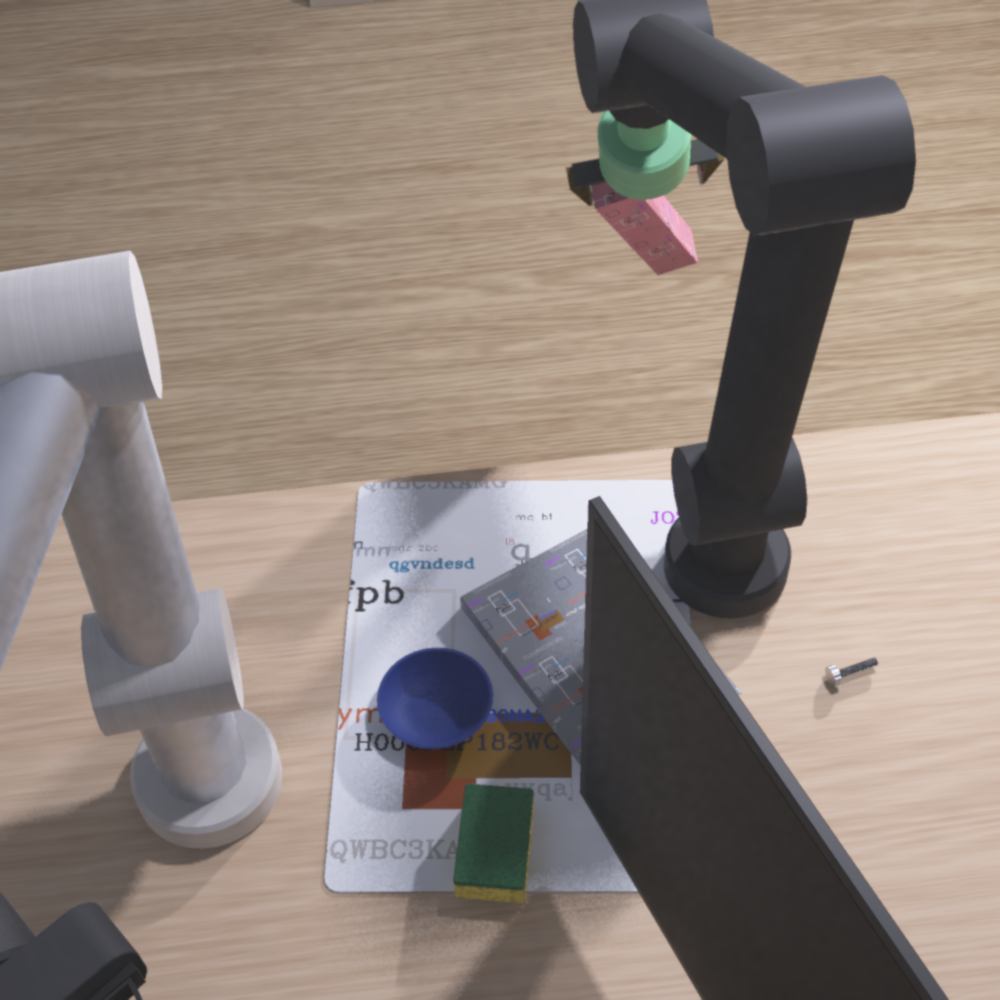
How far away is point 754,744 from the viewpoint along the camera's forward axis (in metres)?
0.789

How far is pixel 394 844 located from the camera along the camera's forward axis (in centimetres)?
125.5

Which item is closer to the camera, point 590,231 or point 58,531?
point 58,531

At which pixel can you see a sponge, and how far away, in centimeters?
[494,843], 121.9 centimeters

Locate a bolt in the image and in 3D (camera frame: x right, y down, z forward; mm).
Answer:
(847, 671), at (304, 150, 1332)

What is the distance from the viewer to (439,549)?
1.439 meters

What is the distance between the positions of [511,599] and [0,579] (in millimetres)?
576

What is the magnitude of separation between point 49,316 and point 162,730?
14.82 inches

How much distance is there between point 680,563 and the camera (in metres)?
1.378

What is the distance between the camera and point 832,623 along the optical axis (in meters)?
1.378

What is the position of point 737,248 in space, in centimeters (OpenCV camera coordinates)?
(43.8, -46.4, 281.4)

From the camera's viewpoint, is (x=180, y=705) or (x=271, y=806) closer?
(x=180, y=705)

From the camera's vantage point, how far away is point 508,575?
4.584 ft

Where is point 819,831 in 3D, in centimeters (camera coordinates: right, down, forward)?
(15.8, 16.4, 75.6)

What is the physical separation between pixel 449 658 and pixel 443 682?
0.022 m

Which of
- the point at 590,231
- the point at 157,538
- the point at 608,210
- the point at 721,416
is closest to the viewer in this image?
the point at 157,538

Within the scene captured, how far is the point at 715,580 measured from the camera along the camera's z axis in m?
1.366

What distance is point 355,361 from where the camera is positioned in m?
2.665

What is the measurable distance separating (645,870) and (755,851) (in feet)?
0.809
